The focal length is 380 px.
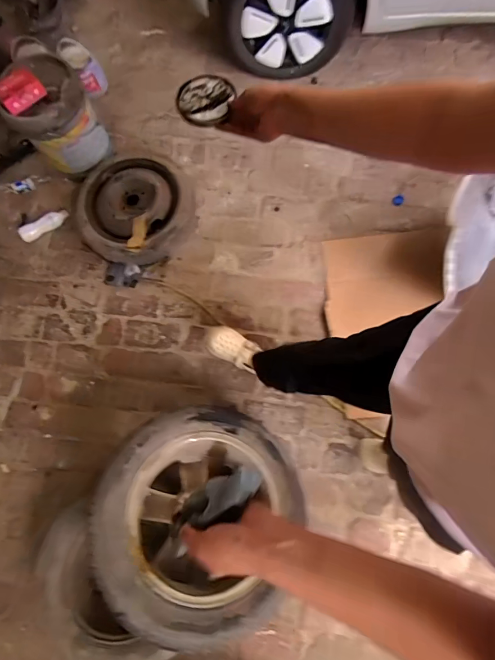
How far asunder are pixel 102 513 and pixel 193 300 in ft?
2.532

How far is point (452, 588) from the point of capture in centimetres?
34.7

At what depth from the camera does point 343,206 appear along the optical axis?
5.004 feet

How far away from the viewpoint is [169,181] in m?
1.460

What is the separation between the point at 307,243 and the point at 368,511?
0.986 metres

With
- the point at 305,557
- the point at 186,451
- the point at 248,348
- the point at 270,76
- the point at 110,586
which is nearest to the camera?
the point at 305,557

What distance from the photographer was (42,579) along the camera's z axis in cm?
113.3

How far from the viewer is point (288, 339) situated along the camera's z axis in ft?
4.598

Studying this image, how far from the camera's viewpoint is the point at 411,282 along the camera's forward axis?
56.58 inches

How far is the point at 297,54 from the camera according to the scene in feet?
4.957

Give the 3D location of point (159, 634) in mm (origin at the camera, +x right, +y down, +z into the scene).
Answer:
(-198, 687, 847)

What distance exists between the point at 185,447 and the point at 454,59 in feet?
6.261

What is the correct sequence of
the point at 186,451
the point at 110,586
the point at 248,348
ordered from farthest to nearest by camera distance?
the point at 248,348 > the point at 186,451 > the point at 110,586

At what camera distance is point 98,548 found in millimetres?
899

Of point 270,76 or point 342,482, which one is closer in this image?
point 342,482

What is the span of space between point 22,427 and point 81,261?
64.6 cm

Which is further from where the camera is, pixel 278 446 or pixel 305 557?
pixel 278 446

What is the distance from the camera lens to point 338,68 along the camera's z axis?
1584 millimetres

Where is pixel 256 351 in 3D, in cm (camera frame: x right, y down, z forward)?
(2.9, 7.1, 126.9)

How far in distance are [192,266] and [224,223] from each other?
0.716 feet

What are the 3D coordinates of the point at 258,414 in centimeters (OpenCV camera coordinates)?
(3.9, 30.4, 134.9)

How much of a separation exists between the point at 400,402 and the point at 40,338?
136.9cm
